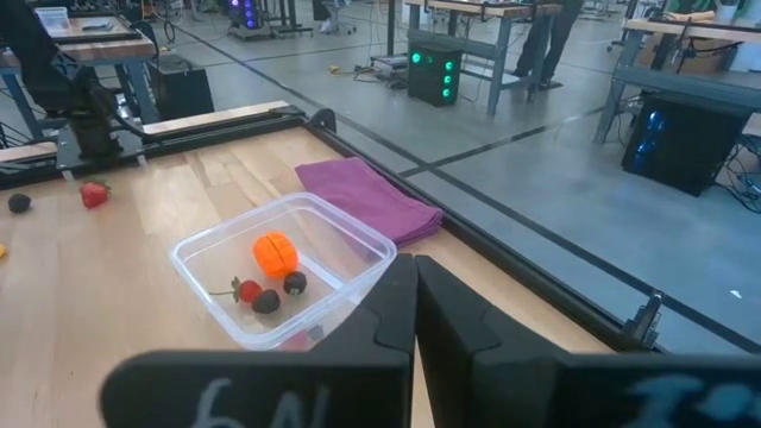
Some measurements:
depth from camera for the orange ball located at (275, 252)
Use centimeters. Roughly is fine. 41 cm.
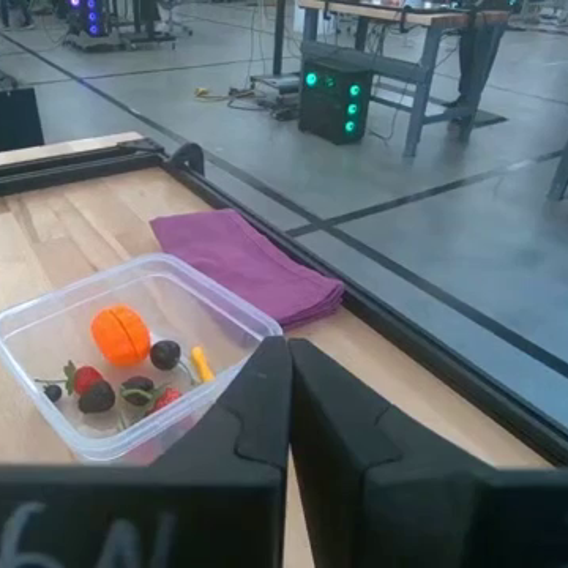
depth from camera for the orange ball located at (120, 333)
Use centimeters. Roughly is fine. 41 cm.
